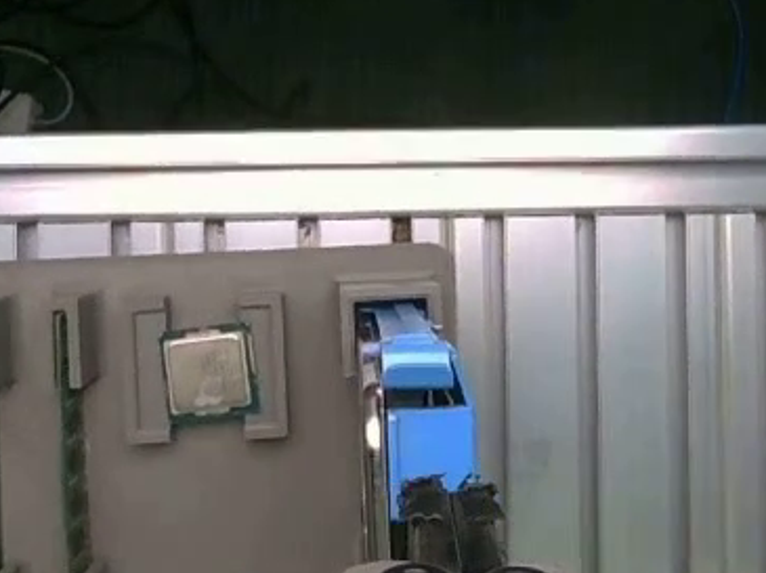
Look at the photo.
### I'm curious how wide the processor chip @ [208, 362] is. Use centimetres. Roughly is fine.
3 centimetres

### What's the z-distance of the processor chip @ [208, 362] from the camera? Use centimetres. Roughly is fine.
33 centimetres

